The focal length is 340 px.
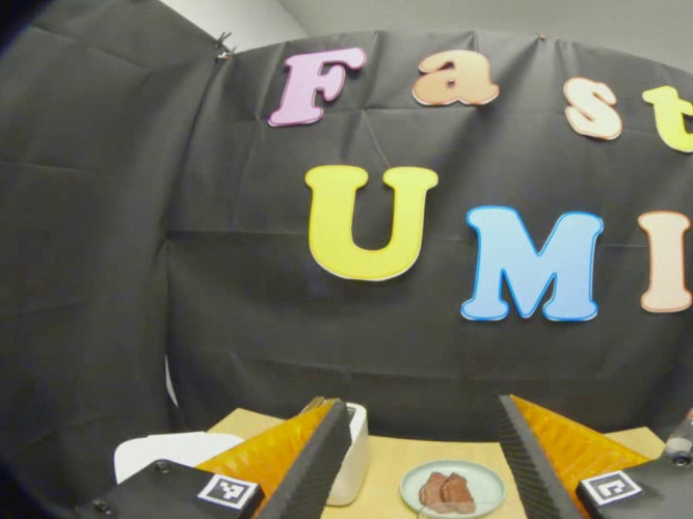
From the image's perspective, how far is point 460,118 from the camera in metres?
0.842

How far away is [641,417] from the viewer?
60.6cm

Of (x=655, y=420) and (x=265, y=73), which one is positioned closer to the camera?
(x=655, y=420)

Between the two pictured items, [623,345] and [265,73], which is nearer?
[623,345]

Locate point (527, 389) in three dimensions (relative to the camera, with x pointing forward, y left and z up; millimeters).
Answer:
(740, -474, -413)

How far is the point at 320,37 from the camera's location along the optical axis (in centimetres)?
104.7

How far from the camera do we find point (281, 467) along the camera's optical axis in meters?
0.097

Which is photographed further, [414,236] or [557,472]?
[414,236]

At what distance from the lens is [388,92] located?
3.062 feet

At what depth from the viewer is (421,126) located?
883 millimetres

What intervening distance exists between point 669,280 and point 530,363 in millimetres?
498

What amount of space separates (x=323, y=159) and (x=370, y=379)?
753 millimetres

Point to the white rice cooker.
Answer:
(162, 451)

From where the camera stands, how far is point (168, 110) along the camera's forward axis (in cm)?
100.9

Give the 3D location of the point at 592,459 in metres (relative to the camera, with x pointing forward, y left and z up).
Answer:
(0.069, -0.077, -0.079)

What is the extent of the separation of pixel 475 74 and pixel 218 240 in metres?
1.015

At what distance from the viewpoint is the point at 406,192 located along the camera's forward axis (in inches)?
34.53

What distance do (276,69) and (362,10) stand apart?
1941 mm
